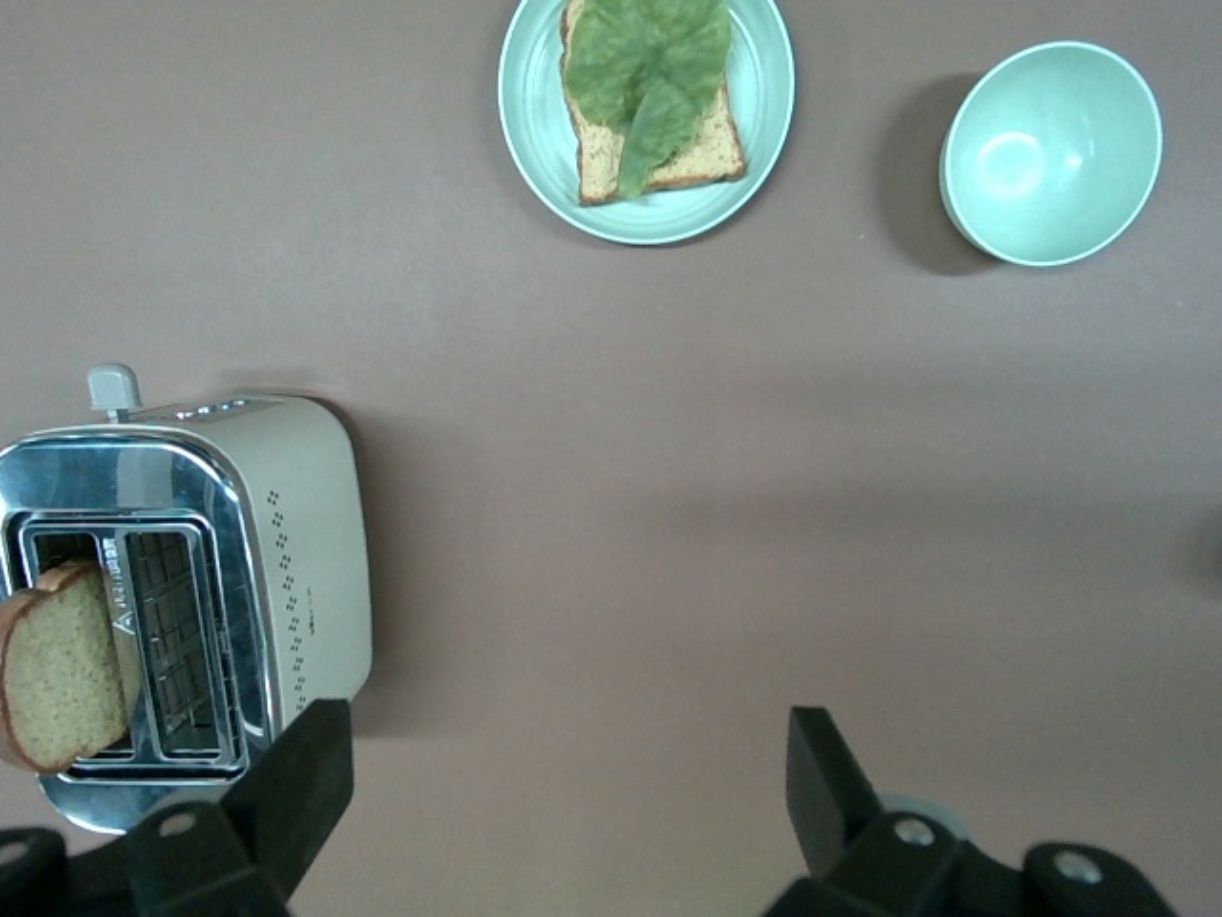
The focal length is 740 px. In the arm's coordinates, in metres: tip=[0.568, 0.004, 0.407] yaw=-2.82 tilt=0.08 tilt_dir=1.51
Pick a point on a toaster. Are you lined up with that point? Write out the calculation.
Toaster: at (214, 507)
Where the gripper would land: (619, 460)
Offset right in the picture ≈ -0.215 m
Offset up in the picture ≈ 0.006 m (measured in the arm's xy plane; from this camera angle, the point appears below the landing spot)
Picture right, in the arm's axes = (cos(yaw), sin(yaw)) = (cos(-2.82), sin(-2.82)) = (-0.949, -0.316)
Picture up, in the arm's axes = (-sin(yaw), cos(yaw)) = (0.316, -0.949)
Move = offset right × picture right + offset up × picture up = -0.215 × (-0.949, -0.316) + 0.006 × (0.316, -0.949) = (0.206, 0.062) m
New position = tip + move = (0.568, 0.004) + (0.206, 0.062) = (0.774, 0.066) m
Length of the move = √(0.206² + 0.062²) = 0.215 m
Lined up (within 0.02 m)? 0.215 ≥ 0.02, so no
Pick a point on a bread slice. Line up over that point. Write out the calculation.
Bread slice: at (62, 682)
Where the gripper would land: (619, 460)
Offset right in the picture ≈ -0.302 m
Offset up in the picture ≈ -0.086 m
Picture right, in the arm's axes = (cos(yaw), sin(yaw)) = (cos(-2.82), sin(-2.82)) = (-0.949, -0.316)
Picture up, in the arm's axes = (-sin(yaw), cos(yaw)) = (0.316, -0.949)
Move = offset right × picture right + offset up × picture up = -0.302 × (-0.949, -0.316) + (-0.086) × (0.316, -0.949) = (0.259, 0.177) m
New position = tip + move = (0.568, 0.004) + (0.259, 0.177) = (0.827, 0.181) m
Length of the move = √(0.259² + 0.177²) = 0.314 m
Already lined up (within 0.02 m)? 0.314 ≥ 0.02, so no
